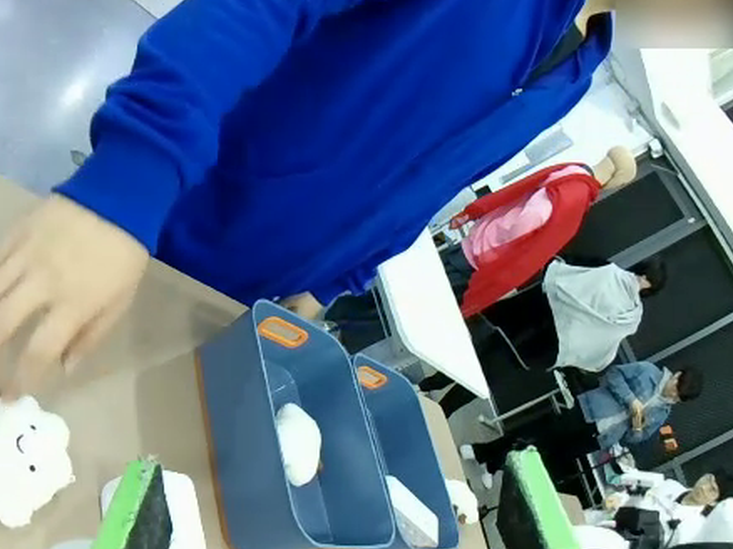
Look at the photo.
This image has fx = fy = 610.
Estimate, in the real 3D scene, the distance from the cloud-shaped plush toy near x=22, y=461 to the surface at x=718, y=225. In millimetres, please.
roughly 5143 mm

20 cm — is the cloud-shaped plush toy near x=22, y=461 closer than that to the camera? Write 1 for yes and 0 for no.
0

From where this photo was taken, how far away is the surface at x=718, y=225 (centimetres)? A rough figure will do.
roughly 441 cm

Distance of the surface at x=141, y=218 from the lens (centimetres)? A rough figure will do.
roughly 40 cm

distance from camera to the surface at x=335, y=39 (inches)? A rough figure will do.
roughly 24 in

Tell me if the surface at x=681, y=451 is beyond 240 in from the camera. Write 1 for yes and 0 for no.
0

